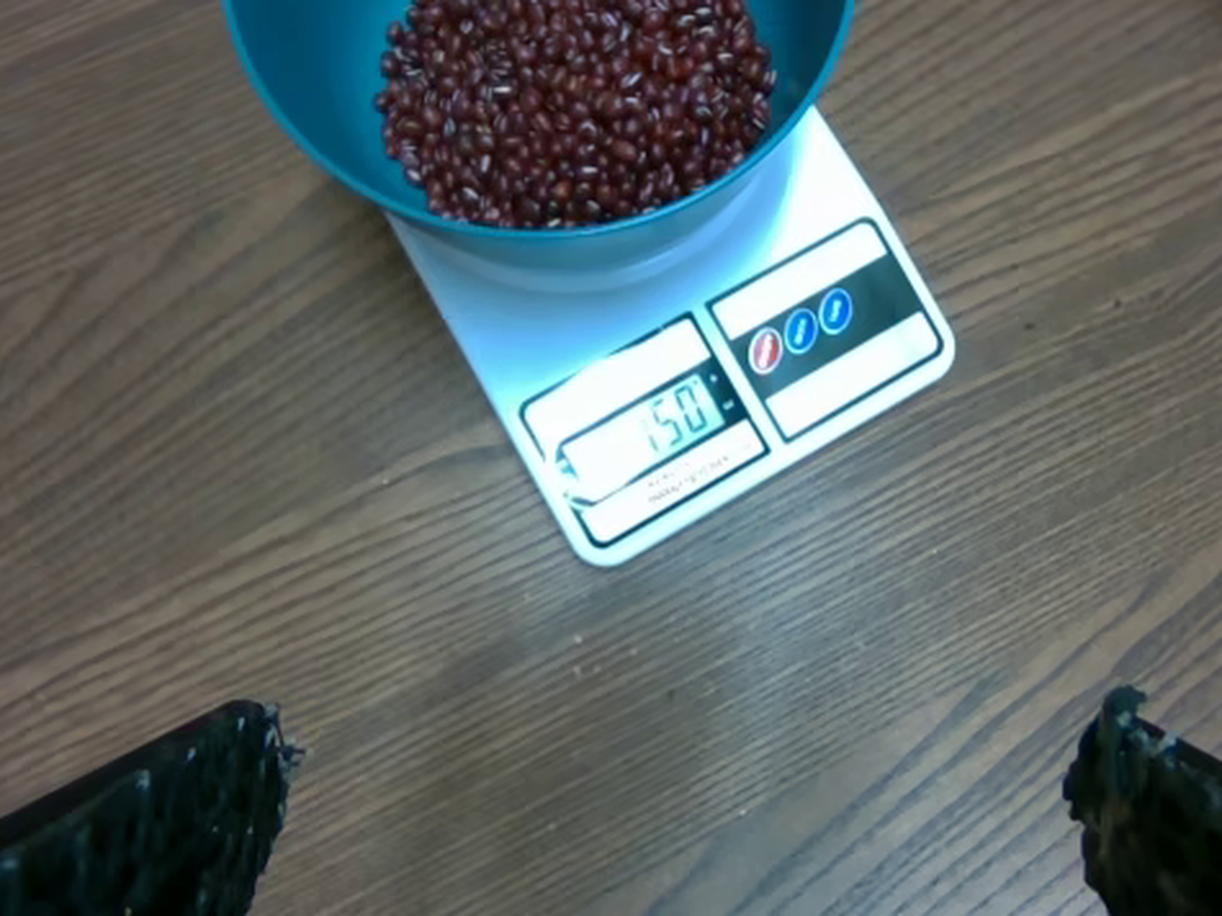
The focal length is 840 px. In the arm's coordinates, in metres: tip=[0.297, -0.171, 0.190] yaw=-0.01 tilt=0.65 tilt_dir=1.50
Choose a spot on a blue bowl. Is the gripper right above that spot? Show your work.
Blue bowl: pixel (310, 32)
Going straight down, the gripper lands at: (665, 664)
Error right in the image: about -0.109 m
Error up in the image: about 0.185 m
Image right, in the arm's axes = (cos(yaw), sin(yaw)) = (cos(-0.01), sin(-0.01)) = (1.000, -0.010)
Image up, in the arm's axes = (-sin(yaw), cos(yaw)) = (0.010, 1.000)
Move = error right * image right + error up * image up = -0.109 * (1.000, -0.010) + 0.185 * (0.010, 1.000) = (-0.107, 0.186) m
New position = tip + move = (0.297, -0.171) + (-0.107, 0.186) = (0.190, 0.015) m
Distance to move = sqrt((-0.107)^2 + 0.186^2) = 0.215 m
Lined up (within 0.02 m)? 0.215 >= 0.02, so no
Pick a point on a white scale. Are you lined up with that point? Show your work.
White scale: pixel (675, 371)
Going straight down, the gripper lands at: (665, 664)
Error right in the image: about 0.002 m
Error up in the image: about 0.098 m
Image right, in the arm's axes = (cos(yaw), sin(yaw)) = (cos(-0.01), sin(-0.01)) = (1.000, -0.010)
Image up, in the arm's axes = (-sin(yaw), cos(yaw)) = (0.010, 1.000)
Move = error right * image right + error up * image up = 0.002 * (1.000, -0.010) + 0.098 * (0.010, 1.000) = (0.003, 0.098) m
New position = tip + move = (0.297, -0.171) + (0.003, 0.098) = (0.300, -0.073) m
Distance to move = sqrt(0.003^2 + 0.098^2) = 0.098 m
Lined up (within 0.02 m)? 0.098 >= 0.02, so no
